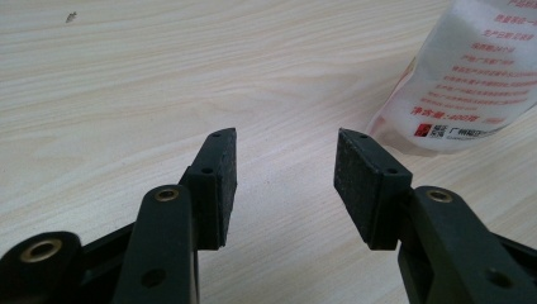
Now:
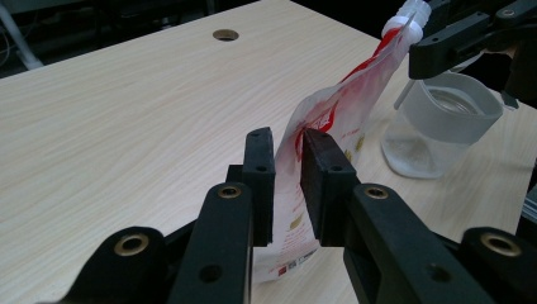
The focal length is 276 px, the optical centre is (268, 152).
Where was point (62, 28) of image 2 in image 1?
out of view
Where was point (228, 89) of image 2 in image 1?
out of view
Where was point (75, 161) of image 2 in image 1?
out of view
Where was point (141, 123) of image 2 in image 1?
out of view
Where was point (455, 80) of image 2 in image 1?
out of view
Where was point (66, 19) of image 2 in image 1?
out of view
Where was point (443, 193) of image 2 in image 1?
out of view
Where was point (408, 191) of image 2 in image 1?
out of view
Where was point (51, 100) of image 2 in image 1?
out of view
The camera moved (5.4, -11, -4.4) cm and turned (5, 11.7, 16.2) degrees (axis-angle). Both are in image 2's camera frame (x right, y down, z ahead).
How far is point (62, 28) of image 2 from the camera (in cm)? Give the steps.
Same point in image 1: out of view, so can't triangulate
Depth ≈ 161.6 cm
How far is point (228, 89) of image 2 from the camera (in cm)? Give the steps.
Same point in image 1: out of view, so can't triangulate
Depth ≈ 41.1 cm
